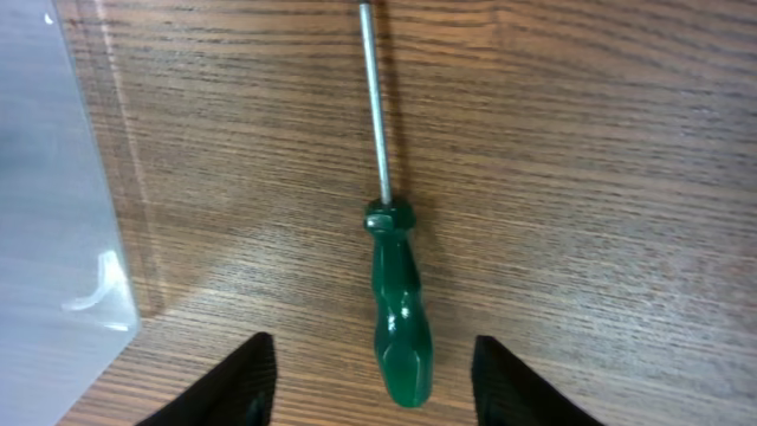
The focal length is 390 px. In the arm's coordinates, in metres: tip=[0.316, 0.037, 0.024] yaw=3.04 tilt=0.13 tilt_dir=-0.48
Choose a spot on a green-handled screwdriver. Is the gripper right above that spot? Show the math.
Green-handled screwdriver: pixel (403, 344)
Spot straight below the gripper: (384, 296)
Error right in the picture ≈ 0.007 m
Error up in the picture ≈ -0.016 m
Picture right, in the arm's axes = (cos(yaw), sin(yaw)) = (cos(3.04), sin(3.04)) = (-0.995, 0.101)
Picture up, in the arm's axes = (-sin(yaw), cos(yaw)) = (-0.101, -0.995)
Move = error right × picture right + error up × picture up = 0.007 × (-0.995, 0.101) + (-0.016) × (-0.101, -0.995) = (-0.005, 0.017) m
Target = tip + move = (0.316, 0.037) + (-0.005, 0.017) = (0.311, 0.054) m
Distance to move = √((-0.005)² + 0.017²) = 0.018 m
Lined up (within 0.02 m)? 0.018 < 0.02, so yes
